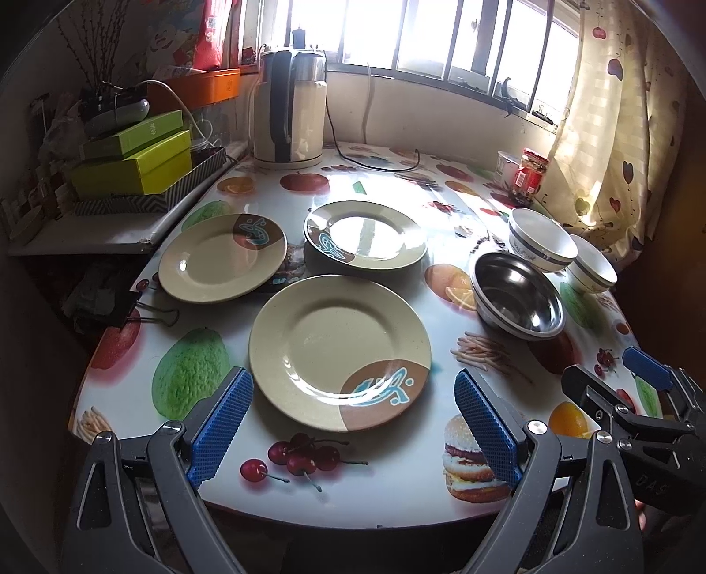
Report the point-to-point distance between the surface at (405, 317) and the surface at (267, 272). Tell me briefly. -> It's about 137 mm.
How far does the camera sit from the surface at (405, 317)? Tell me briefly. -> Depth: 242 mm.
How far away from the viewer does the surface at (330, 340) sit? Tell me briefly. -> It's roughly 228 mm from the lens.
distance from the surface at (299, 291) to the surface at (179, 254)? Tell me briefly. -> My estimate is 156 mm.
